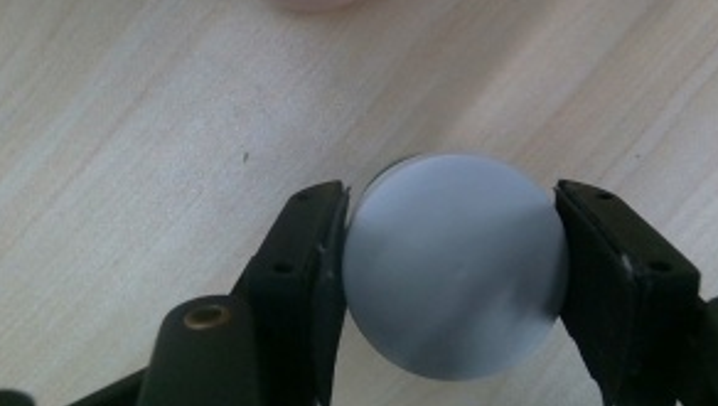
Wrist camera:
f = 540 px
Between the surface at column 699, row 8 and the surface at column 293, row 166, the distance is 12.2 cm.
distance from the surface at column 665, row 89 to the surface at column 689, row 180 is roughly 2.7 cm
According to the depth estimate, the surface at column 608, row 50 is 14.3 cm from the camera.
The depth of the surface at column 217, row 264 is 14.9 cm.
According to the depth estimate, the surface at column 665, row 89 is 14.4 cm from the camera.
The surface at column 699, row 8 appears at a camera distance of 14.2 cm.
